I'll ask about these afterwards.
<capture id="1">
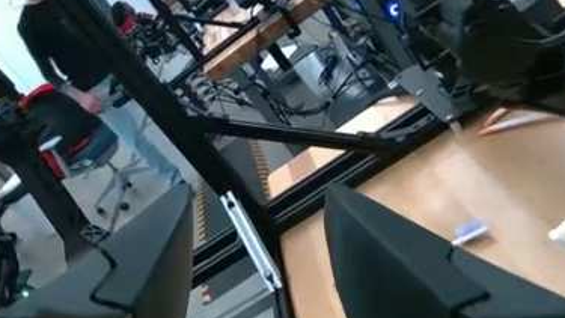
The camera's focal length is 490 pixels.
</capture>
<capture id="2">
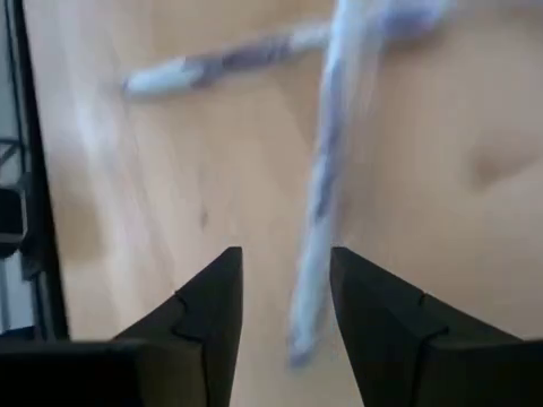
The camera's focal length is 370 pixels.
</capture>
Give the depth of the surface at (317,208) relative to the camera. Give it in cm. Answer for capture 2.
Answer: 15.0
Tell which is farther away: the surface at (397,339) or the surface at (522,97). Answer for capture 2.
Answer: surface at (522,97)
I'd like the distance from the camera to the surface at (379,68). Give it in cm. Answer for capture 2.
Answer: 14.8
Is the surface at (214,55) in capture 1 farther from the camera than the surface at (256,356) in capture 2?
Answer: Yep
